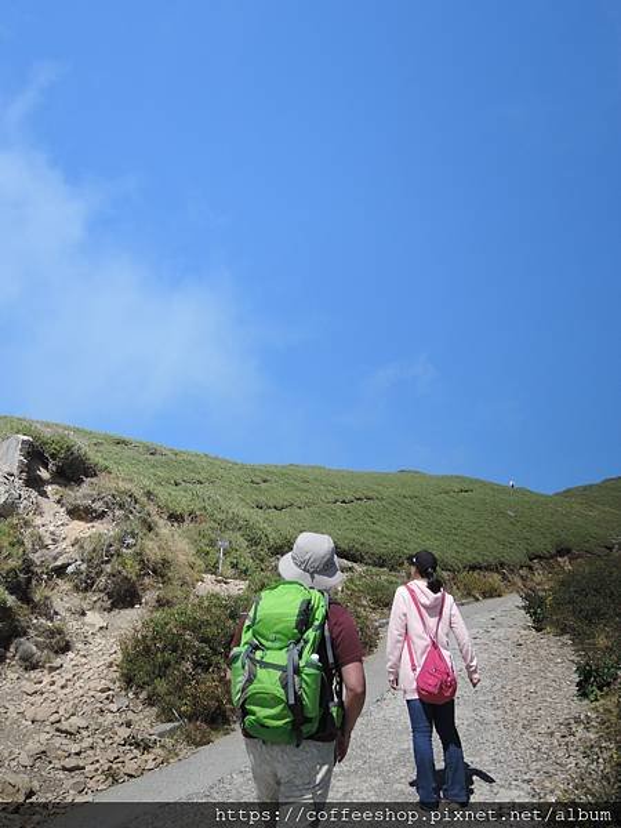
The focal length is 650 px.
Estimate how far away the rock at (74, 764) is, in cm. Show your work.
Edge pixels: (60, 767), (84, 764)
True size ≈ 33.3 cm
Size in pixels = √((84 - 60)² + (767 - 764)²) = 24 px
Distance = focal length · true size / size in pixels = 650 · 33.3 / 24 = 901.9 cm
